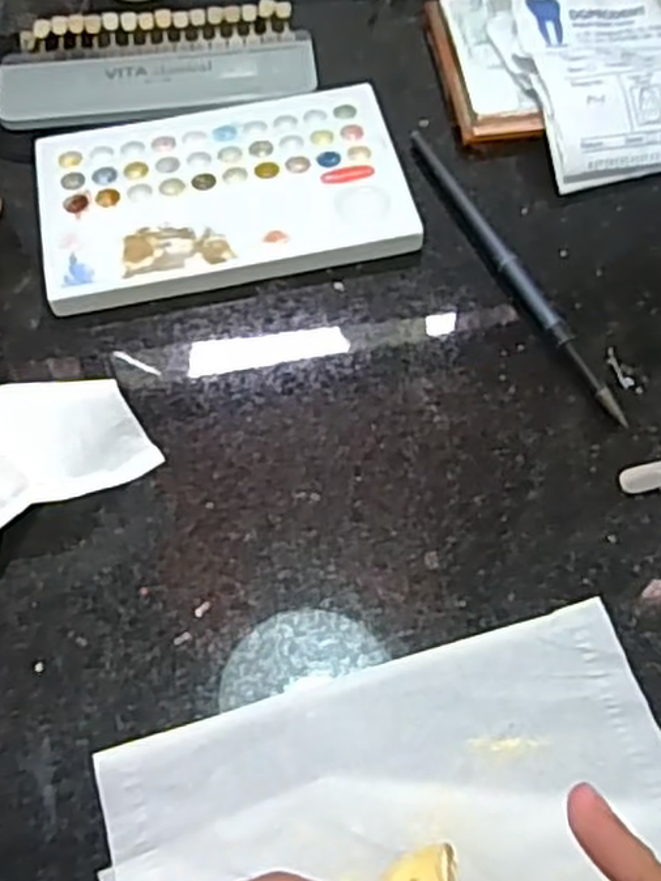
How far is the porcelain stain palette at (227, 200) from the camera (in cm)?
38.5
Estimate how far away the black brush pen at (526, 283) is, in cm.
36.6
